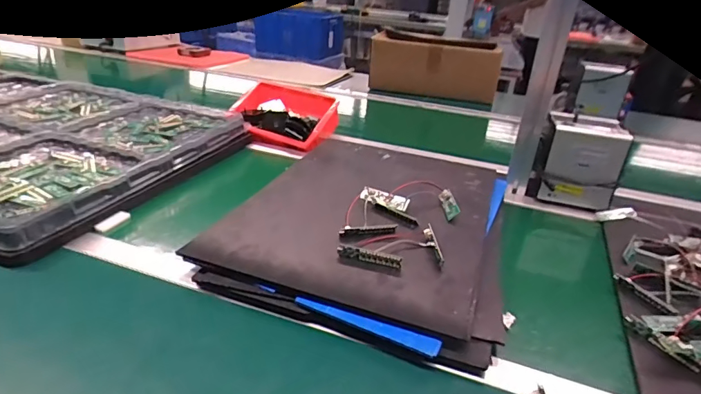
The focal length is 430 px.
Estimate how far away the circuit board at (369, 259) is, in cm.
55.3
